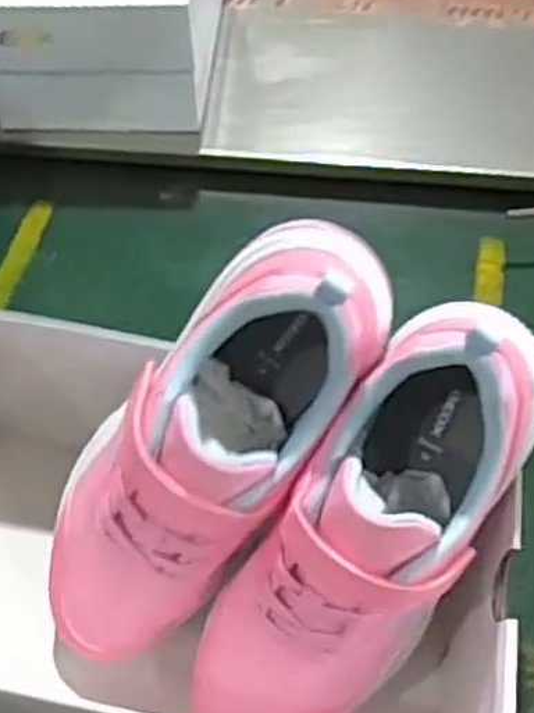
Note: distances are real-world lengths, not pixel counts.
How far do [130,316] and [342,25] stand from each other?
39.0 cm

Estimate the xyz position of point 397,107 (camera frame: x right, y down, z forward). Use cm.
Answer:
(12.6, -23.7, 90.2)

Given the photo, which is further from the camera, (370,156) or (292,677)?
(370,156)

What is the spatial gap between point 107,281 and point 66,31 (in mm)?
184

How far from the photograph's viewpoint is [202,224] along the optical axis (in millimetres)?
722

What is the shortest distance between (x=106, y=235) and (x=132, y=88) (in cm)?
11.1

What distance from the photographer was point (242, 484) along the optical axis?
357 millimetres

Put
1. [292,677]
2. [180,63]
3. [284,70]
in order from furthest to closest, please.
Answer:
[284,70]
[180,63]
[292,677]

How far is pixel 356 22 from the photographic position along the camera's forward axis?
2.892ft

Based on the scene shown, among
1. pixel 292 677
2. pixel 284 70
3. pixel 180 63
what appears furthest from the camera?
pixel 284 70

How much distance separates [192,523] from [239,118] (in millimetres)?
603

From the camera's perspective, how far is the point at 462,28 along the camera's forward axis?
0.867 meters

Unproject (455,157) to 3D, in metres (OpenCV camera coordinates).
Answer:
(0.185, -0.192, 0.909)

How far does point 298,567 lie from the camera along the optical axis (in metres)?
0.369

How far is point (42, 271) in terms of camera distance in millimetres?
702

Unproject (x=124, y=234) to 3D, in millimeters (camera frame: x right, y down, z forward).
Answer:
(-112, -94, 723)

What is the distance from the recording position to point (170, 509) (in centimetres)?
37.4

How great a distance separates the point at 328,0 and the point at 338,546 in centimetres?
66.3

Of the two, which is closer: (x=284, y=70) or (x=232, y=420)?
(x=232, y=420)

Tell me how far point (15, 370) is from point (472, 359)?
0.264m

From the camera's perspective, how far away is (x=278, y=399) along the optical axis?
1.377ft

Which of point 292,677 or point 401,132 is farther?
point 401,132

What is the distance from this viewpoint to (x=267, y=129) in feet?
2.974
